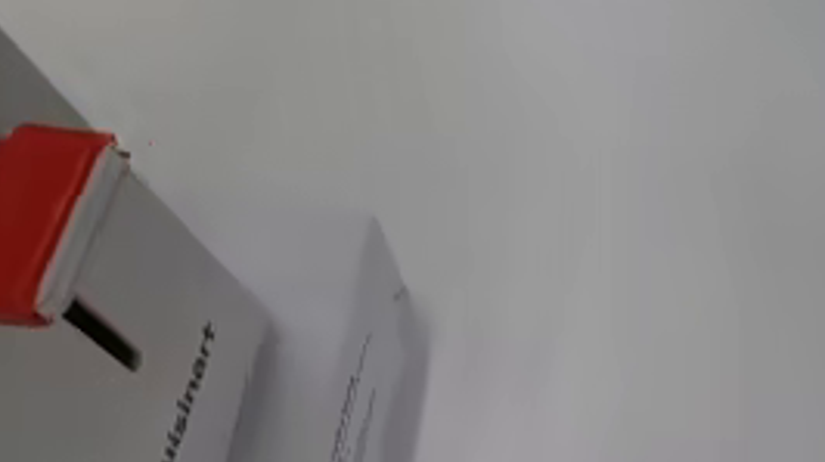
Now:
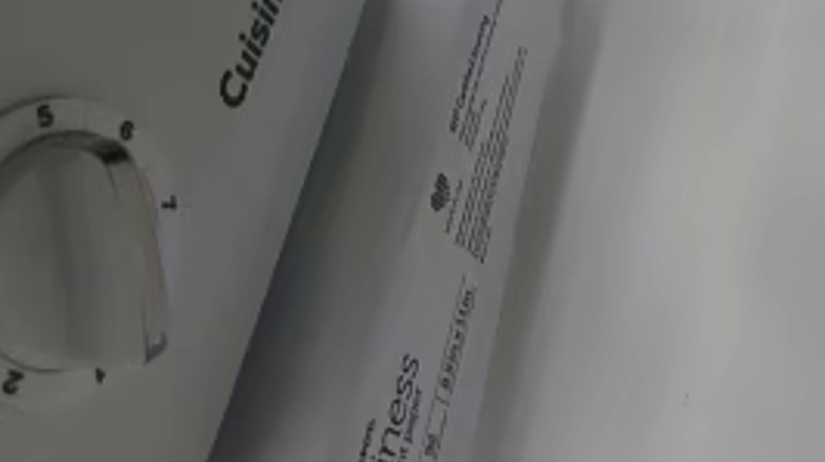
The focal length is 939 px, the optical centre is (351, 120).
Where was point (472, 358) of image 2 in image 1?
out of view
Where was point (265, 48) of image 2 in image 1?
[182, 437]
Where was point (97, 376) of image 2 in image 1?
out of view
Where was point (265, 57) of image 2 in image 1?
[181, 446]
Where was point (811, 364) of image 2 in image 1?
out of view
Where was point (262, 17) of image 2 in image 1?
[182, 410]
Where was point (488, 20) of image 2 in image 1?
[353, 379]
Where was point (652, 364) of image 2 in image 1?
out of view
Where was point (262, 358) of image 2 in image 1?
out of view
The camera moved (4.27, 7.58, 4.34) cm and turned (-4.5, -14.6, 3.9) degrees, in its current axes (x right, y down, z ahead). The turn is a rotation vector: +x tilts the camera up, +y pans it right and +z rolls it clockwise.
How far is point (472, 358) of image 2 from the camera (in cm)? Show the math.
Same point in image 1: out of view, so can't triangulate
Estimated depth ≈ 22.1 cm
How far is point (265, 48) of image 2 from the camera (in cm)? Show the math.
Same point in image 1: (182, 437)
Lens distortion: small
Without the rotation = (182, 437) rotated by (4.5, 14.6, -3.9) degrees = (443, 356)
Disparity in y = 356 - 48 = 308 px
Pixels from centre = 356 - 120 = 236 px
Depth = (focal length · move down - pixels from centre · move ahead) / disparity = (939 · 7.58 - 236 · 4.34) / 308 = (7117.62 - 1024.24) / 308 = 6093.38 / 308 = 19.8 cm
